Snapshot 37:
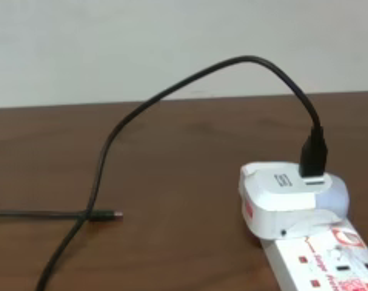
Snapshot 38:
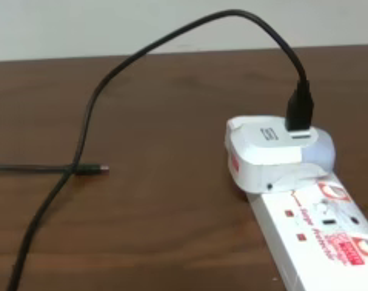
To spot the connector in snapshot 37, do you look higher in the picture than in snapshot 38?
no
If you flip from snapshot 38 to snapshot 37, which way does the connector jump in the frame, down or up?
down
